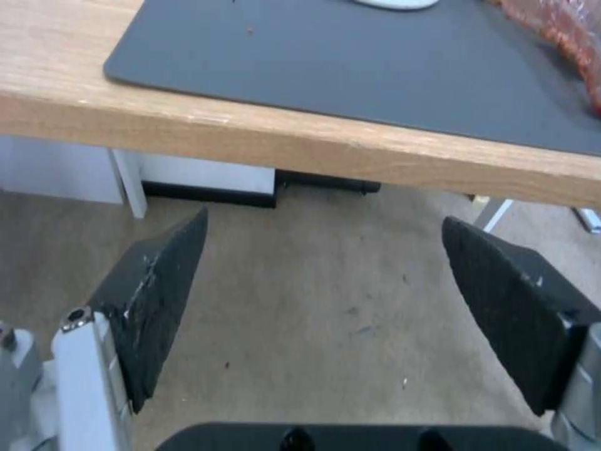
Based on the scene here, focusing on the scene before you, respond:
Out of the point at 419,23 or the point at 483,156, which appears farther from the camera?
the point at 419,23

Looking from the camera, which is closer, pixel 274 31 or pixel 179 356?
pixel 274 31

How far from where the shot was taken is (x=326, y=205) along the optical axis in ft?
3.980

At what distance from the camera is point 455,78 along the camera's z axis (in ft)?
0.829

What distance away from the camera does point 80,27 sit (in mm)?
215

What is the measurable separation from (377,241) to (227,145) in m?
1.012

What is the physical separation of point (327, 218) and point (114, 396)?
1.119 meters

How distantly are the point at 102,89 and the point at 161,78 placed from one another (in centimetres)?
3.5

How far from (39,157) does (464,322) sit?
1.427 metres

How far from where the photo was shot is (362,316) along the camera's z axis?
96.4 centimetres

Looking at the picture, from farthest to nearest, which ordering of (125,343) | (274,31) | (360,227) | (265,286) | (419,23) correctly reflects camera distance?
(360,227) → (265,286) → (419,23) → (274,31) → (125,343)

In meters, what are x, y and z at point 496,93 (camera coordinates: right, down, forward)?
(0.163, -0.082, 0.250)

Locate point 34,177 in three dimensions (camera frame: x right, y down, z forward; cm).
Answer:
(-87.7, -11.8, 99.8)

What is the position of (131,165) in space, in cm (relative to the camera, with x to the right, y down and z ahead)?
(-54.1, -14.4, 97.6)

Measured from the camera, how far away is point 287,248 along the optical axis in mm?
1064

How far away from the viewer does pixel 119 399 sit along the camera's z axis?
74 mm

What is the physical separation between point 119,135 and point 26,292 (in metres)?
0.964

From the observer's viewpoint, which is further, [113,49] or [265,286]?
[265,286]

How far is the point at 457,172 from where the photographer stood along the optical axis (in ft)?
0.703

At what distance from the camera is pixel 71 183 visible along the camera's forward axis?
101.6cm

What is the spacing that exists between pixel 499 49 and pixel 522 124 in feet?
0.341

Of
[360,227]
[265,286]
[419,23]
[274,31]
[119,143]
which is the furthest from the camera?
[360,227]

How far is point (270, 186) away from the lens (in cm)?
112.9
